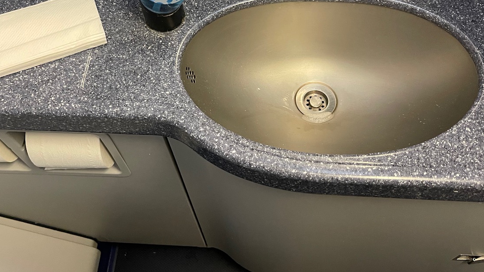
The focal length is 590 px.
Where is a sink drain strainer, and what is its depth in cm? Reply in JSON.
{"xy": [316, 99], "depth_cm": 75.2}
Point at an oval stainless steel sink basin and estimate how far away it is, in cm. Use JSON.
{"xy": [331, 77], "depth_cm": 76.0}
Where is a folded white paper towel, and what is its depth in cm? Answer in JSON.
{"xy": [9, 43], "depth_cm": 66.7}
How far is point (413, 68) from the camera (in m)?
0.717
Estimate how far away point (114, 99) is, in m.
0.625
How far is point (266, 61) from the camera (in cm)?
75.5
